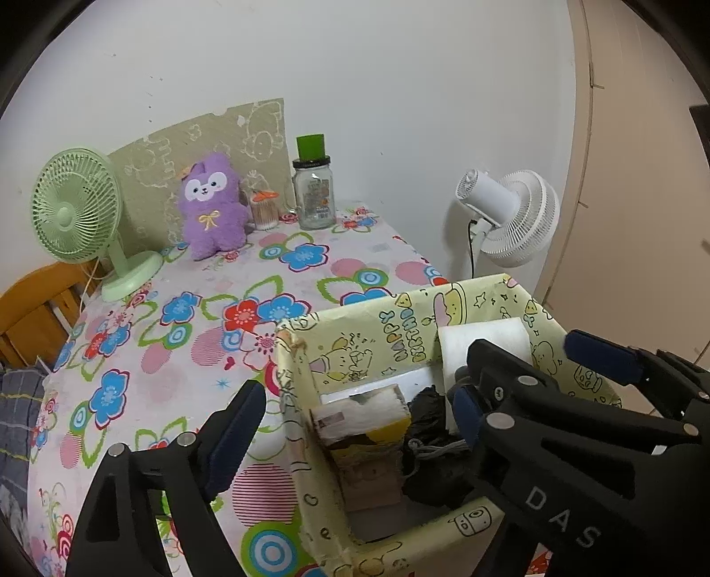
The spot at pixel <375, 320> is 0.089 metres above the work surface.
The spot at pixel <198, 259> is 0.000 metres above the work surface.
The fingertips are 0.110 metres off the work surface.
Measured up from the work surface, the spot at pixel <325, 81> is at 0.313 metres.
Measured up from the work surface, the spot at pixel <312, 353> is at 0.071 metres.
